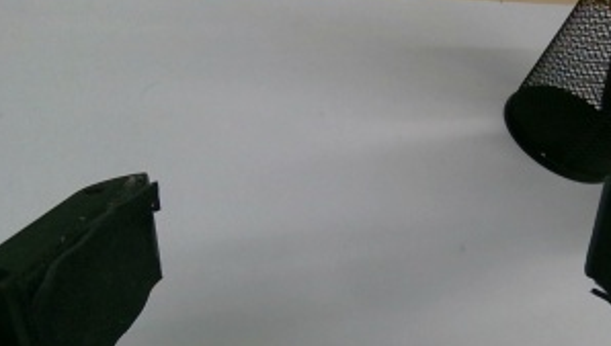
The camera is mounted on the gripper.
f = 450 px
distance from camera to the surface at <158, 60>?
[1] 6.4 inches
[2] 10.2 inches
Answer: [2]
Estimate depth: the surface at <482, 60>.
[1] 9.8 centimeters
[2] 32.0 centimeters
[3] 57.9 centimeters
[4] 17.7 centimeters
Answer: [2]
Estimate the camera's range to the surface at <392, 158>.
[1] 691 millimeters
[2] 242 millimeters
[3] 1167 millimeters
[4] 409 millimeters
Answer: [2]
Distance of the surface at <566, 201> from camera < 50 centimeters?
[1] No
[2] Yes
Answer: [2]
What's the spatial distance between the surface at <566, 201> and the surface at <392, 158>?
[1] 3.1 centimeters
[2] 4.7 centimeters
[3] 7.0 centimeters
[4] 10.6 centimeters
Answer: [4]
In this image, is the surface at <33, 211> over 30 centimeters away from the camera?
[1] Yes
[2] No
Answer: [2]
